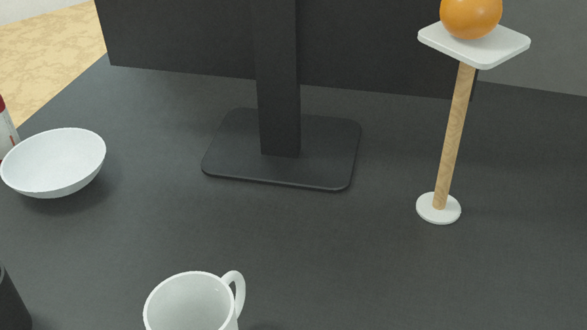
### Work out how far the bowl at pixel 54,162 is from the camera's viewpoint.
82.8 cm

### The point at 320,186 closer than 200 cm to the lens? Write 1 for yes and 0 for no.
1

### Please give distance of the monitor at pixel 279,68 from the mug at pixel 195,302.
32.0 cm

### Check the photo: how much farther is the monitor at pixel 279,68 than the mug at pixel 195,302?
16.3 cm

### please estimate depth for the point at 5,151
81.4 cm

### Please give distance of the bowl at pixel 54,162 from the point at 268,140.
32.0 cm

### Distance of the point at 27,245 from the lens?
71.2 cm

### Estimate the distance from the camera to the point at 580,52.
90.5 cm

